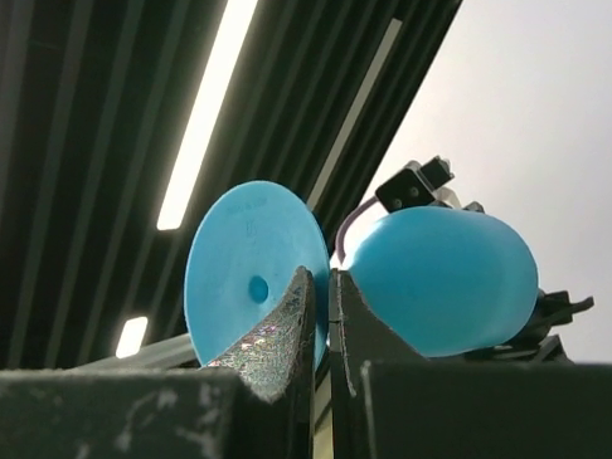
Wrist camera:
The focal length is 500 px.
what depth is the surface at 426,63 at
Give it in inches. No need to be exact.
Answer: about 107 in
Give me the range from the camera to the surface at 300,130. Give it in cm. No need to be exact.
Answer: about 246 cm
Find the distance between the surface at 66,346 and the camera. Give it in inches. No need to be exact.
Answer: about 90 in
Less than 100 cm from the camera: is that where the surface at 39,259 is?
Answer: no
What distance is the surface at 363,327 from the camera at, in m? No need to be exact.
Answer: about 0.10 m
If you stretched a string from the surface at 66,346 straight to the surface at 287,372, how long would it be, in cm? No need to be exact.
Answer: about 251 cm
